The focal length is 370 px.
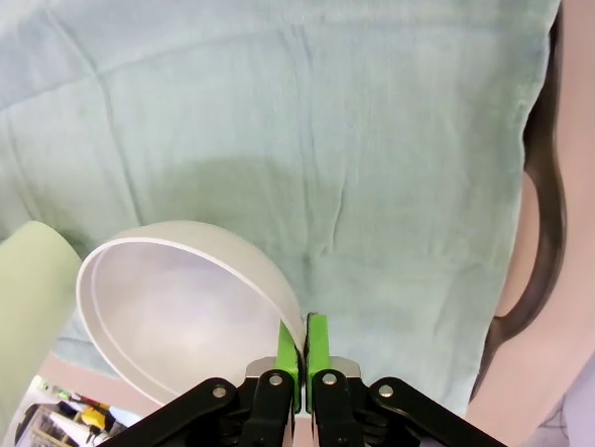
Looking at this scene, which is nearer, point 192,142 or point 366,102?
point 366,102

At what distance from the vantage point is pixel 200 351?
17.6cm

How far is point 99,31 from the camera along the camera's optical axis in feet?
0.43

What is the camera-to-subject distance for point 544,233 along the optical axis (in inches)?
5.18

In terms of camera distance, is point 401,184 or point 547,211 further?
point 401,184

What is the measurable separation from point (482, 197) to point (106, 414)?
944 mm

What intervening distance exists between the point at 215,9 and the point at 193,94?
40 mm

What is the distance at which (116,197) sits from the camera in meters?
0.19

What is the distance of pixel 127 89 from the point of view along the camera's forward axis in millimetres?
154

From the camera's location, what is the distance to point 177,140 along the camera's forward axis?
16.5cm

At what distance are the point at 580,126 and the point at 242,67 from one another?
154 mm

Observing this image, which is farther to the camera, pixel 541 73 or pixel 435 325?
pixel 435 325

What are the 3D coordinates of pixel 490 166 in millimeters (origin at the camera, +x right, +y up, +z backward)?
(81, 24, -140)

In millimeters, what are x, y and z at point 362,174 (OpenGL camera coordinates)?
(29, 22, -160)

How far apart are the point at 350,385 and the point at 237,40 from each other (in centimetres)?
13.1

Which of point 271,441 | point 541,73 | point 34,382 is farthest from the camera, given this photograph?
point 34,382

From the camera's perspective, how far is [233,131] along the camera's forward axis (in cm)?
15.7

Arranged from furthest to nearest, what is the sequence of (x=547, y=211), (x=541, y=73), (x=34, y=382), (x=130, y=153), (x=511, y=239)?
(x=34, y=382) > (x=130, y=153) > (x=511, y=239) > (x=547, y=211) > (x=541, y=73)

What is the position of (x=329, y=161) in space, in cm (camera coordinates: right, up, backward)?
(1.4, 2.7, -15.9)

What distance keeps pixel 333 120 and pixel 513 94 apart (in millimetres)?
74

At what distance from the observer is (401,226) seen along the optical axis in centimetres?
17.0

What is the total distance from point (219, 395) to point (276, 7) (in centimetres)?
13.0

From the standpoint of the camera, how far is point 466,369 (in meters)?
0.20
